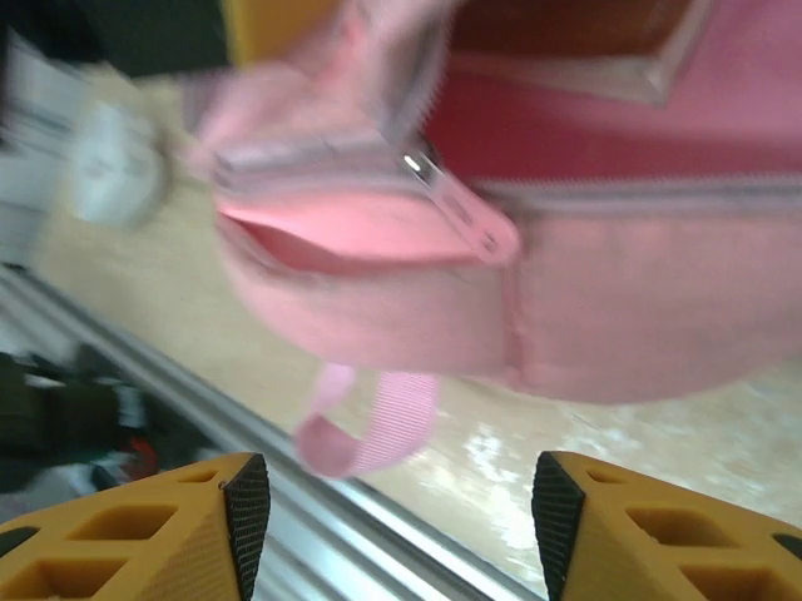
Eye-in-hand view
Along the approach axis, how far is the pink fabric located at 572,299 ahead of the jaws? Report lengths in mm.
44
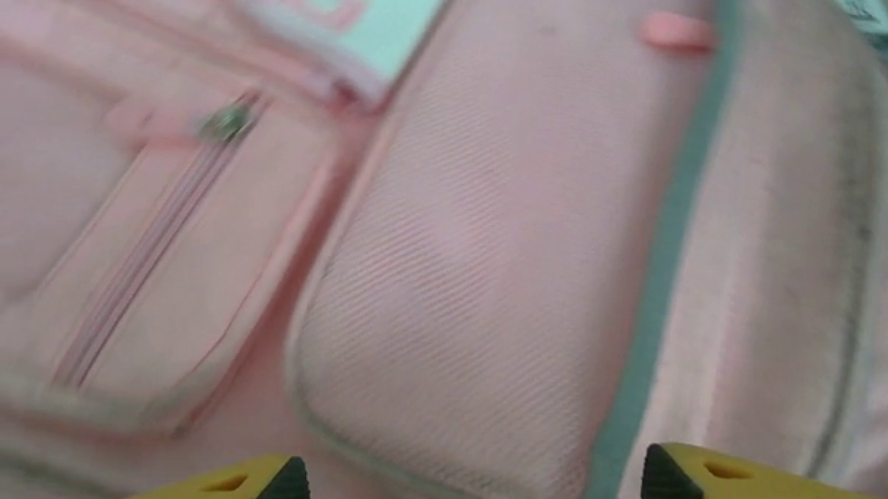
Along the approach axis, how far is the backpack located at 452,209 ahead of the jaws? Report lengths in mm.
103
